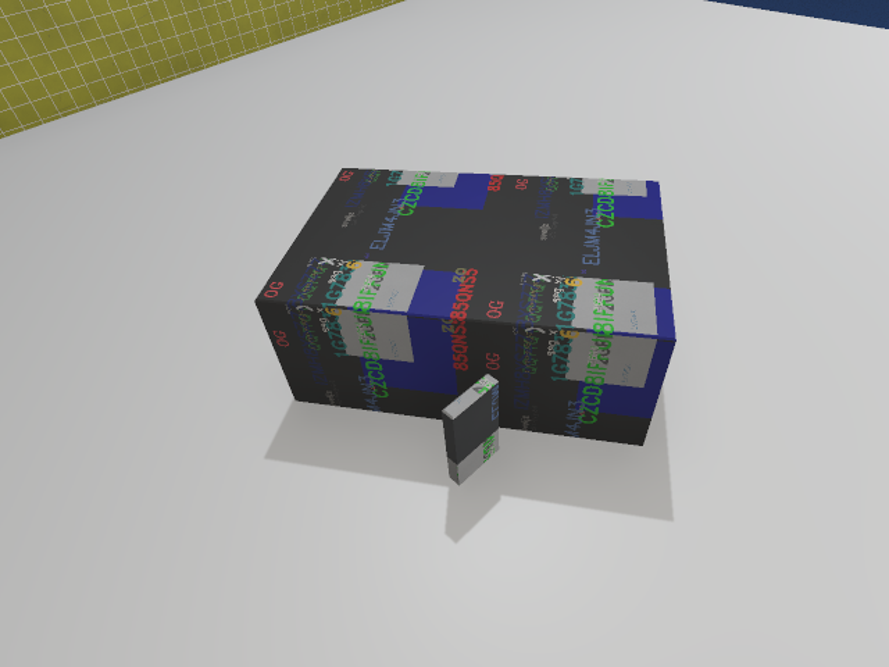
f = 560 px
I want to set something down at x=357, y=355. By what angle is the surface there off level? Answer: about 90 degrees
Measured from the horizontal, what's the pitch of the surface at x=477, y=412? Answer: about 90 degrees
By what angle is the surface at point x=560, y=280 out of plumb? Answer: about 90 degrees
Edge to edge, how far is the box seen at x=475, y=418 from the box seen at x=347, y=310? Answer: about 0.9 centimeters
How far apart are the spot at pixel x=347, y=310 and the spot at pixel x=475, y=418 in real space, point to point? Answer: about 7.3 centimeters
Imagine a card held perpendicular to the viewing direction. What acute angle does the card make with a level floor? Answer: about 45 degrees
